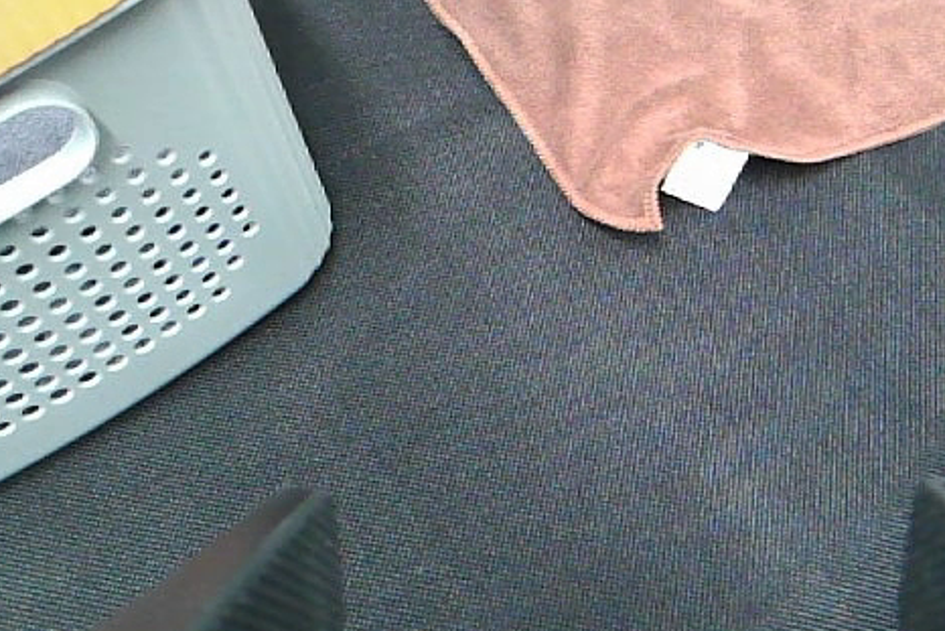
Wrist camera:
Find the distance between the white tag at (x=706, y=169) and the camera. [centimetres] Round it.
The depth is 43 centimetres.
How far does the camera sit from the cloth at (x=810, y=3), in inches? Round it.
About 19 inches.
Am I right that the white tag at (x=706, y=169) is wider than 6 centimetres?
no
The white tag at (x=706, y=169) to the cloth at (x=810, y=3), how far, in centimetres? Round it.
The distance is about 12 centimetres.
